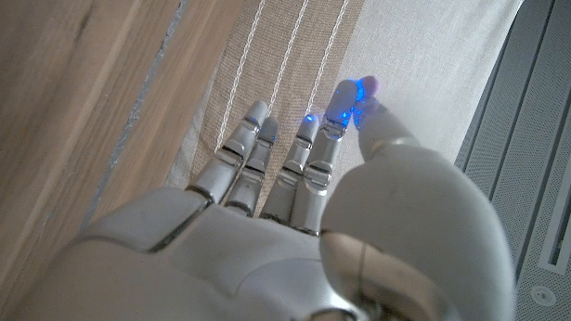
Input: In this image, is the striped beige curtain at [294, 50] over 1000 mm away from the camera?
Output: no
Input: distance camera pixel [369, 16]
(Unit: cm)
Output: 62.4
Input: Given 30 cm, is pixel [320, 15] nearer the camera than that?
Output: no
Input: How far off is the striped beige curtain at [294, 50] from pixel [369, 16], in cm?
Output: 25.0
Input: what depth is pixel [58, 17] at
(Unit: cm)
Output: 15.5
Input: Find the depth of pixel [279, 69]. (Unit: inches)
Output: 22.8
